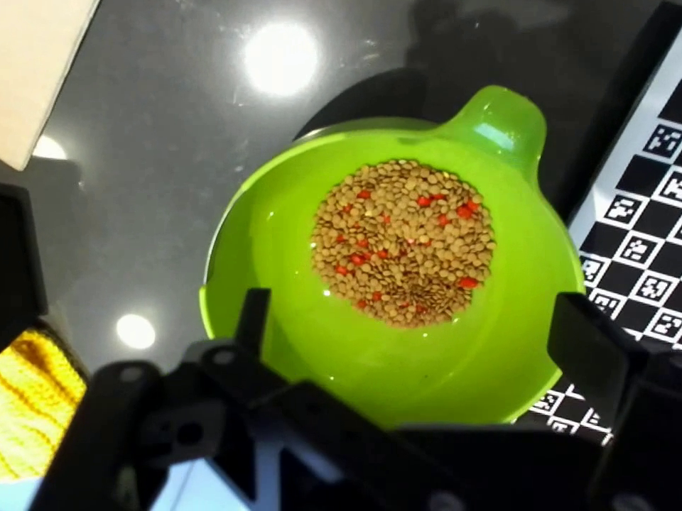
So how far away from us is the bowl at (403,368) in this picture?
33.9 centimetres
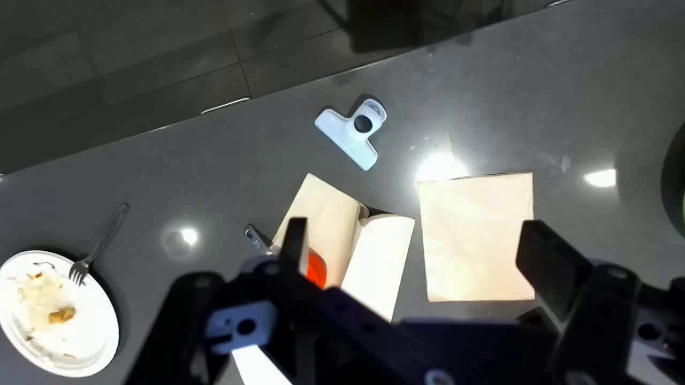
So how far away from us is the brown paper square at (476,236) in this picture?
49.2 centimetres
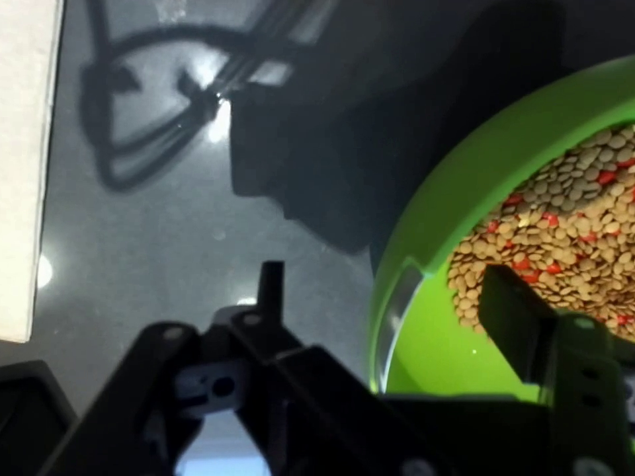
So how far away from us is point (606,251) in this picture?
21.3 centimetres
